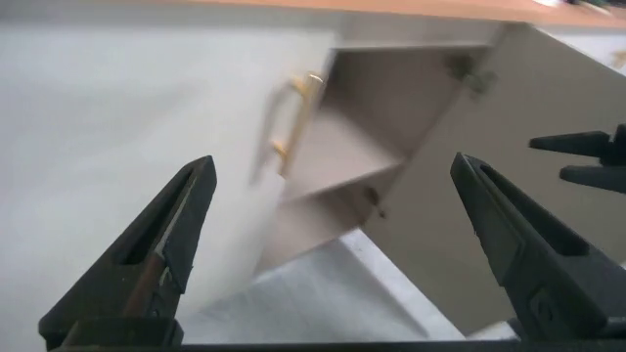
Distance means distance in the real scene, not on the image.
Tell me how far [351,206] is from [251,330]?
430mm

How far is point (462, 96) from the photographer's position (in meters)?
0.621

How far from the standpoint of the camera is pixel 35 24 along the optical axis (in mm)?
163

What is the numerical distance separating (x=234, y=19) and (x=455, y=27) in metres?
0.331

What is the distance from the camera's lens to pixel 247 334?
2.568 feet

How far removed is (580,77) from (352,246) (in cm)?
73.0

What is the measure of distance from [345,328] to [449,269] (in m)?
0.325

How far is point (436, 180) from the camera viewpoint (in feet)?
2.356

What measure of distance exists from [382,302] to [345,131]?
551 mm

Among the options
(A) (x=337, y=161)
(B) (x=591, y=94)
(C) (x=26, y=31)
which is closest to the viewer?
(C) (x=26, y=31)

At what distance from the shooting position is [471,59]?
0.591 m

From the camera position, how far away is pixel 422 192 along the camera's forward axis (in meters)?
0.756

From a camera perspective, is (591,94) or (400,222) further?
(400,222)

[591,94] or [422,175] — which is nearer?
[591,94]

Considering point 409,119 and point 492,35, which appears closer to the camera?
point 492,35

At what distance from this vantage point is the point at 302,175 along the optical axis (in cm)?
61.5

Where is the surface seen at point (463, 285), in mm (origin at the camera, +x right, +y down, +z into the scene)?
(363, 251, 763)

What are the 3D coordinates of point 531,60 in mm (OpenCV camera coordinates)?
(362, -200, 520)

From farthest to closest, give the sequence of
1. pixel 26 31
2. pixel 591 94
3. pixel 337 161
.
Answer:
pixel 337 161 → pixel 591 94 → pixel 26 31

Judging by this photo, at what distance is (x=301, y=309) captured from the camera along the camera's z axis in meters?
0.867

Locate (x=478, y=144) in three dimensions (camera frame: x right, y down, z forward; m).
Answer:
(0.328, -0.073, 0.625)

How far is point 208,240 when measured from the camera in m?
0.485

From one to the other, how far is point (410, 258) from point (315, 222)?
0.273 metres
